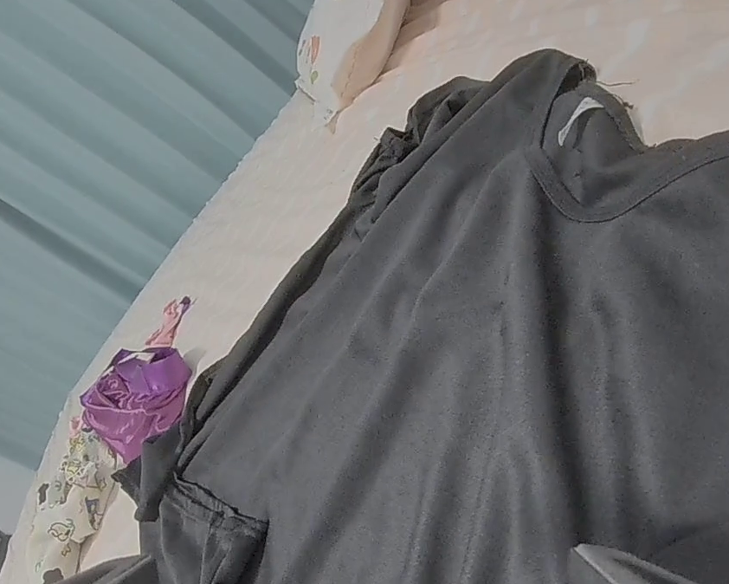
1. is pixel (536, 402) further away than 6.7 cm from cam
Yes.
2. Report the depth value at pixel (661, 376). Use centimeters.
It's 13.4 cm away.
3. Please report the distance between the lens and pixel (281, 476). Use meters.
About 0.272 m from the camera.
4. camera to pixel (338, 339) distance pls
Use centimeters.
I'd say 31.0 cm.
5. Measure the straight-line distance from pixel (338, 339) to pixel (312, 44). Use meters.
Roughly 0.592 m in a straight line.
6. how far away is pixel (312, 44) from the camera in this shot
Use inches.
That's 27.4 in.
